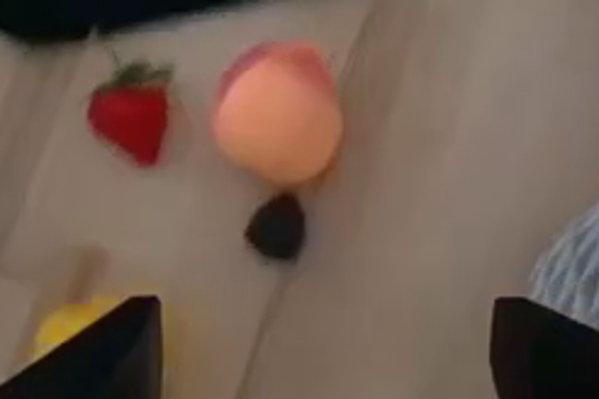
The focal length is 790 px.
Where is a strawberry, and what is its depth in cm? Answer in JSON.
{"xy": [127, 103], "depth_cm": 30.6}
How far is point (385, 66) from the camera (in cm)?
32.4
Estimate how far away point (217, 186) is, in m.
0.33
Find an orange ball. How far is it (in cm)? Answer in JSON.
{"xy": [281, 110], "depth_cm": 28.1}
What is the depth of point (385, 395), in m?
0.31
